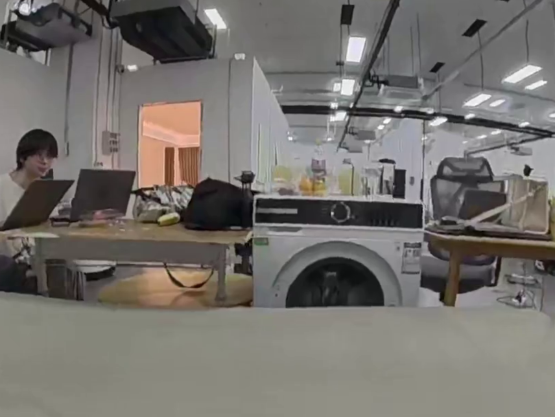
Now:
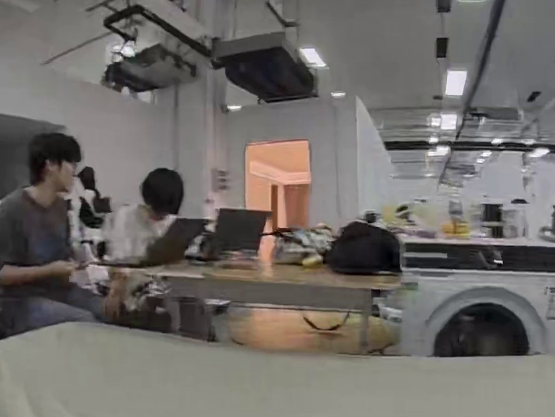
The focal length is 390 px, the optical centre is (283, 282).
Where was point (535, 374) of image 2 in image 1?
[369, 324]
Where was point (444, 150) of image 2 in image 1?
[343, 116]
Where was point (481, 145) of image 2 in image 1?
[382, 112]
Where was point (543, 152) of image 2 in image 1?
[442, 121]
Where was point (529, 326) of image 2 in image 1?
[383, 281]
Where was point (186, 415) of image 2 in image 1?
[15, 364]
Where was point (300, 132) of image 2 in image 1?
[195, 94]
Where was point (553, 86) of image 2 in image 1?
[457, 59]
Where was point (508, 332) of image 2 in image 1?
[370, 288]
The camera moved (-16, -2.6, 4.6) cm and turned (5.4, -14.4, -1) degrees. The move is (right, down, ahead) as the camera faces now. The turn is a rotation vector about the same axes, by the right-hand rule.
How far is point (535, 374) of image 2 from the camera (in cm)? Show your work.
Same point in image 1: (369, 324)
Lens distortion: too large to triangulate
Estimated depth ≈ 75.3 cm
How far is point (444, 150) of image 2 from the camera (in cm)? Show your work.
Same point in image 1: (343, 116)
Lens distortion: too large to triangulate
Estimated depth ≈ 753.0 cm
